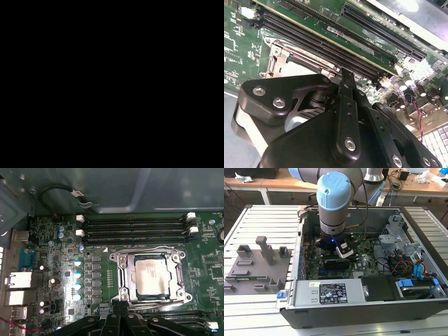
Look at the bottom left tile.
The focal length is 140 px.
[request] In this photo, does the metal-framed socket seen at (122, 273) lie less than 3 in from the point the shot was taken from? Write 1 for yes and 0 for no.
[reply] 0
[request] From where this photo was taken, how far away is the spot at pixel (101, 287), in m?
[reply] Roughly 0.176 m.
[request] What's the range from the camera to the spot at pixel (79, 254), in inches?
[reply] Roughly 7.3 in.
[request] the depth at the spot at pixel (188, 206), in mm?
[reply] Roughly 191 mm.
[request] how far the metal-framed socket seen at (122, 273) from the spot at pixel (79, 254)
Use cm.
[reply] Roughly 6.2 cm.
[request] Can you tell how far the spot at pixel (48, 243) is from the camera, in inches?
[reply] Roughly 7.3 in.
